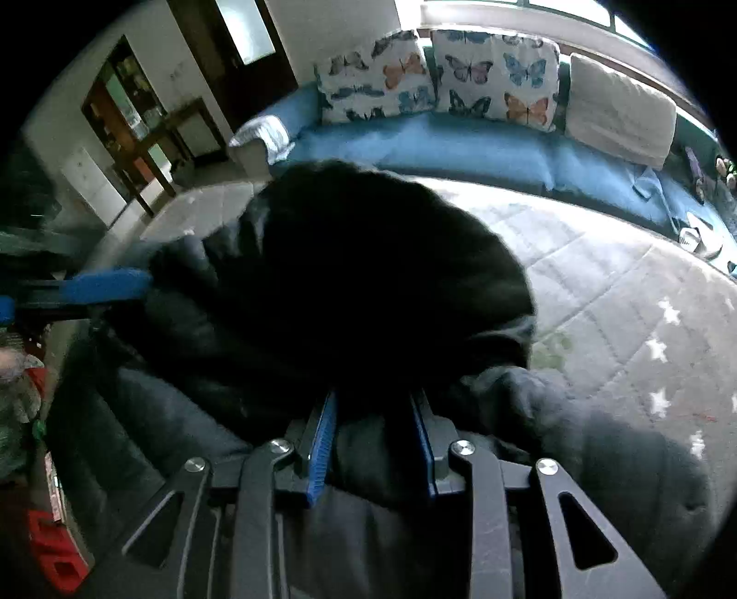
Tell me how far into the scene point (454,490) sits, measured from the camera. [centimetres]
It's 6.0 cm away.
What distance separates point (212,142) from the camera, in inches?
I'd estimate 66.7 in.
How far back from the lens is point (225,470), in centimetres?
Its depth is about 6.3 cm.
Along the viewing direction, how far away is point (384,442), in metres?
It's roughly 0.103 m from the lens.
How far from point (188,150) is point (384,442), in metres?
2.799 m or so.
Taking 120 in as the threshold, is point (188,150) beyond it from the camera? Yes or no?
No.
